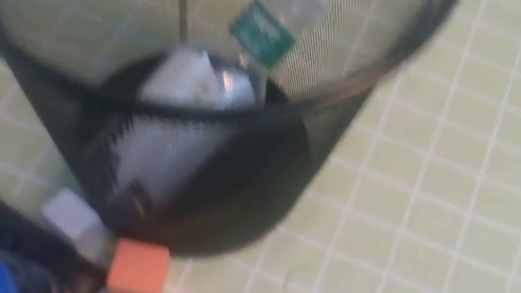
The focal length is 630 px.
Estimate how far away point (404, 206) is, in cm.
51.5
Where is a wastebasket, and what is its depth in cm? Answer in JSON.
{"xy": [97, 38], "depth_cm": 47.6}
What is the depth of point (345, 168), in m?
0.518
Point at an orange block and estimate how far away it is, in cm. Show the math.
Position in the image: (136, 279)
Opposite edges: (111, 266), (165, 277)
Span in the image = √((165 − 111)² + (277 − 266)²) = 55 px
True span ≈ 3.6 cm
Distance = focal length × true span / span in the image = 630 × 3.6 / 55 = 41.2 cm
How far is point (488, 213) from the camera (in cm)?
52.4
